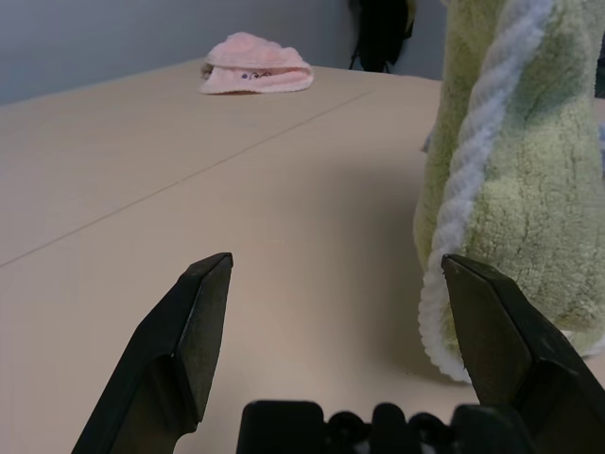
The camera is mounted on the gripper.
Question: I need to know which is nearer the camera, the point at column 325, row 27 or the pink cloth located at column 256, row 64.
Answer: pink cloth located at column 256, row 64

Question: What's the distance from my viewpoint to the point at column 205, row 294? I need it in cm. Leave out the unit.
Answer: 9.5

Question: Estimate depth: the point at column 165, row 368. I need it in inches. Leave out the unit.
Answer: 2.9

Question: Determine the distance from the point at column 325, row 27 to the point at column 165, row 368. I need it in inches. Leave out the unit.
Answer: 78.7

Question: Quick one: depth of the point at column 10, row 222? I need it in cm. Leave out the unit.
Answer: 35.2

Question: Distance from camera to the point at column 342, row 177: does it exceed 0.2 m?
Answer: yes

